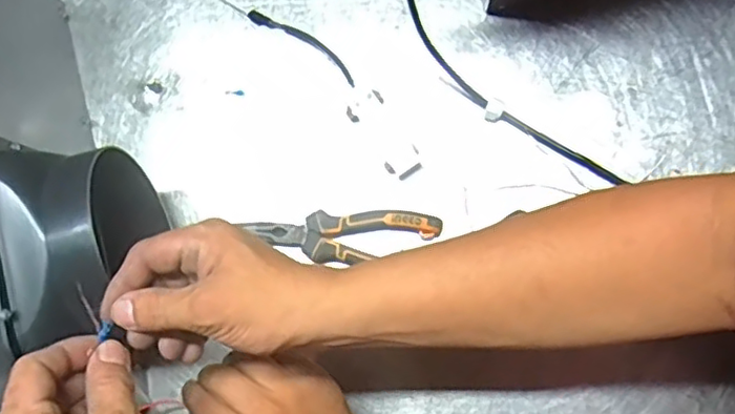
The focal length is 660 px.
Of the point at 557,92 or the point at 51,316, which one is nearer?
the point at 51,316

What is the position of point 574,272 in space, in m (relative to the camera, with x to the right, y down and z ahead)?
(0.112, 0.035, 0.354)

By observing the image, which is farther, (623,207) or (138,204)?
(138,204)

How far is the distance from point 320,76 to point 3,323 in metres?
0.34

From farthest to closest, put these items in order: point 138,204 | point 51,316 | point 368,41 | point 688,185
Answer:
point 368,41 > point 138,204 > point 51,316 > point 688,185

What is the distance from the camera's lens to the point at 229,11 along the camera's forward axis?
642 mm

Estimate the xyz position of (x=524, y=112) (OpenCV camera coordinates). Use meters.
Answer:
(0.145, -0.087, 0.605)

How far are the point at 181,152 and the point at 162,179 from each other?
0.104 feet

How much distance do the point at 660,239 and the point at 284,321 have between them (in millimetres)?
206

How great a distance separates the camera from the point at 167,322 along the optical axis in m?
0.37

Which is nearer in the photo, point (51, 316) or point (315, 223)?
point (51, 316)

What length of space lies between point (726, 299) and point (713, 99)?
0.33 m

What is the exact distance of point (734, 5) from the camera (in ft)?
2.03

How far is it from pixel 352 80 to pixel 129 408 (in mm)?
368

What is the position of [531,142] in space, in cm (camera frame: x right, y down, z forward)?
(15.2, -6.0, 60.5)

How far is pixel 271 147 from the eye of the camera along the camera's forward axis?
24.77 inches

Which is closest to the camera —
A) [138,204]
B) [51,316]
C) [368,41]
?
[51,316]

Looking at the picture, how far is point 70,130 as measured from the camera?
0.64 meters

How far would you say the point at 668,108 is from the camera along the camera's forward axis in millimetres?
612

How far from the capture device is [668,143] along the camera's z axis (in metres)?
0.61

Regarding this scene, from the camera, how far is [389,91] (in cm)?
60.9

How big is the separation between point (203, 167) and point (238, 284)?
299mm

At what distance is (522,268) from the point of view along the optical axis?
1.177ft
